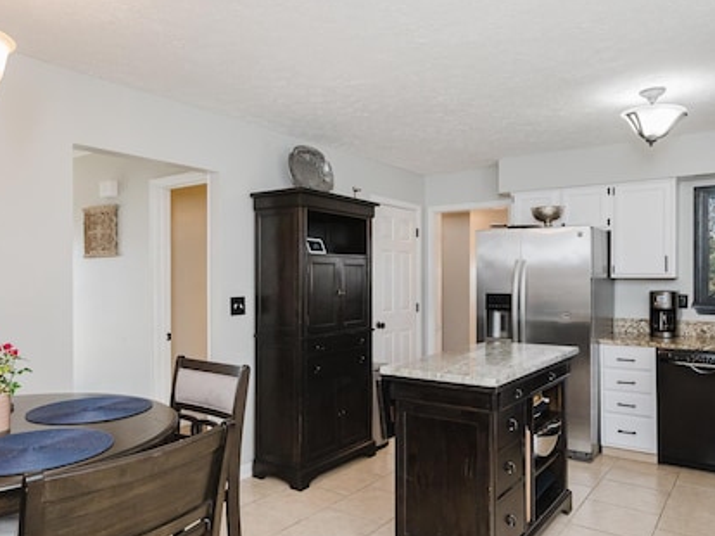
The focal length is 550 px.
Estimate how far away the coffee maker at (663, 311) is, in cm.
428.5
